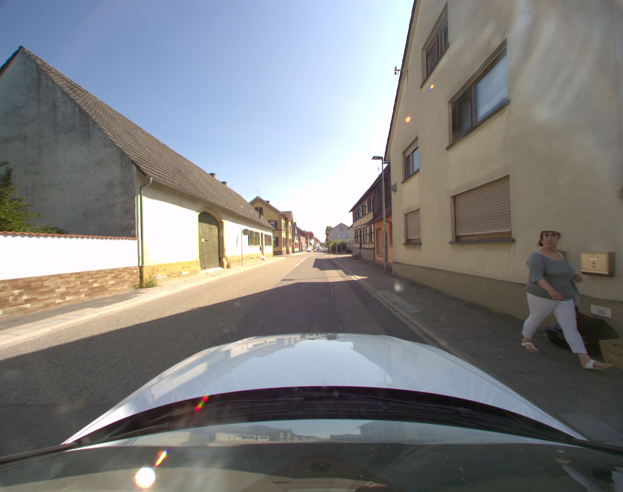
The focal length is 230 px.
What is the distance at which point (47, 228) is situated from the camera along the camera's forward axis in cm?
782

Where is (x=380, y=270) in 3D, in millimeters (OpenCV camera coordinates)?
(3710, 1469, 13385)

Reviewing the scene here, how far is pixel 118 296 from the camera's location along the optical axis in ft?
25.0

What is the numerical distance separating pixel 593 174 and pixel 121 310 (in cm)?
976

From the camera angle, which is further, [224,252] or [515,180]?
[224,252]

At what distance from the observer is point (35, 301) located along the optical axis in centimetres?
569

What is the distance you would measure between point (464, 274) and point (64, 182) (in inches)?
567

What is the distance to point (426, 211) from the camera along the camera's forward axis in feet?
26.2

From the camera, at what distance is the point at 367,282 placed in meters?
9.42

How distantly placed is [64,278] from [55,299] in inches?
22.2

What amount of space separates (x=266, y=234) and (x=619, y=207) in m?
31.3

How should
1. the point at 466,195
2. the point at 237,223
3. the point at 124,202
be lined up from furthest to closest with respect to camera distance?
1. the point at 237,223
2. the point at 124,202
3. the point at 466,195

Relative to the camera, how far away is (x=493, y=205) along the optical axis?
5.10m

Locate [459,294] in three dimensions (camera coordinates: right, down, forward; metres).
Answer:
(3.77, 1.29, 6.09)

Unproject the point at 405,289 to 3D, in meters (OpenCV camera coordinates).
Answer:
(2.95, 1.47, 7.69)

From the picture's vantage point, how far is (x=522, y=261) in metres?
3.07

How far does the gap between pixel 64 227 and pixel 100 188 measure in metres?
2.17

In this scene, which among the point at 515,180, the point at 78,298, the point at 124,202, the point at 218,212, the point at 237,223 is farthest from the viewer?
the point at 237,223

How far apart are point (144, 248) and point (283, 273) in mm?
6623

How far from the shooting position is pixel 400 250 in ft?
34.9

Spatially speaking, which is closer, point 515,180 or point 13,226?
point 515,180

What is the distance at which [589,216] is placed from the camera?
128 inches

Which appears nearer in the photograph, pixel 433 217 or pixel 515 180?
pixel 515 180
